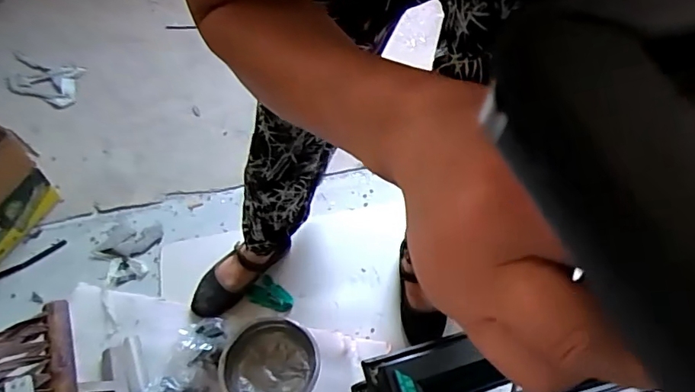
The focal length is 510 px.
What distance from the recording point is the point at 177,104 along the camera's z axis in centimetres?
134.3

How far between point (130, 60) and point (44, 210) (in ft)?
1.649

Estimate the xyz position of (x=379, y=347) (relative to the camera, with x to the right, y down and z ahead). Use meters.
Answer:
(0.066, 0.315, 1.054)

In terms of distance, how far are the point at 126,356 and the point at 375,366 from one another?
51.2 centimetres

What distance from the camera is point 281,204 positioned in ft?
2.970

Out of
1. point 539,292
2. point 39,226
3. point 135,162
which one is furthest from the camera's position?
point 135,162

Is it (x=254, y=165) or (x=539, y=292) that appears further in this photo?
(x=254, y=165)

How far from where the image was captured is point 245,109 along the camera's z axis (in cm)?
138.5

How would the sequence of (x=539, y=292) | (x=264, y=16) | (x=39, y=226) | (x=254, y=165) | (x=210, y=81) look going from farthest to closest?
1. (x=210, y=81)
2. (x=39, y=226)
3. (x=254, y=165)
4. (x=264, y=16)
5. (x=539, y=292)

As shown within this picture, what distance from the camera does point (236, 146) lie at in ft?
4.317

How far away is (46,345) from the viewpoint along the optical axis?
75.7 centimetres

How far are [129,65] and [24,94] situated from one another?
0.255 meters

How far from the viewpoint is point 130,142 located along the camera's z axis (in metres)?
1.250

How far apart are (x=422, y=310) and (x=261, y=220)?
390 mm

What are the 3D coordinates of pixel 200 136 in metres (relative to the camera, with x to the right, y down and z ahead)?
(-0.374, -0.150, 1.299)

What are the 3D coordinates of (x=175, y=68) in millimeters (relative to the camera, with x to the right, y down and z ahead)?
(-476, -354, 1420)

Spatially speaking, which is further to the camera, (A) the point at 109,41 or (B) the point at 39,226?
(A) the point at 109,41

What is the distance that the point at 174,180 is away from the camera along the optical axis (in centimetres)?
123.7

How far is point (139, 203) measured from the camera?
47.06 inches

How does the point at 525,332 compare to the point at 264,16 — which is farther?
the point at 264,16

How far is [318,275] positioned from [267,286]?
0.116 metres

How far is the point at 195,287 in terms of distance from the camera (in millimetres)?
1095

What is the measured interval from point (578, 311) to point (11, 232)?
3.797ft
